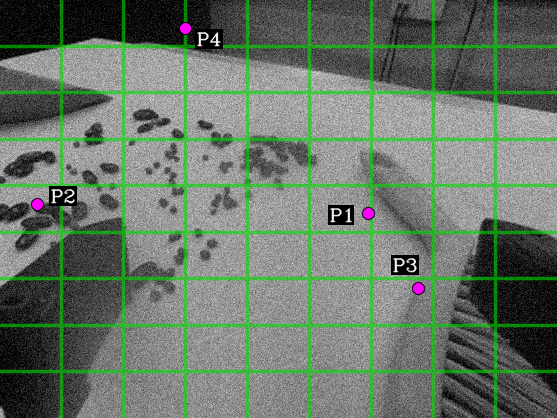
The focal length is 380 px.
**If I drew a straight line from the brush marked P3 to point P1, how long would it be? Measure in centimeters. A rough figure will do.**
My estimate is 7cm.

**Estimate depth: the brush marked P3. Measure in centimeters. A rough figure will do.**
The brush marked P3 sits about 17cm away.

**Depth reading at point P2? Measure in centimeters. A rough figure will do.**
That's 23cm.

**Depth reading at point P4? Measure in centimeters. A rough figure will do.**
Depth: 129cm.

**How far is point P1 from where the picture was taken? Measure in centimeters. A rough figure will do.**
Depth: 23cm.

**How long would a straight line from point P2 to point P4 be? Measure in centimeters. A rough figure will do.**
Estimated: 124cm.

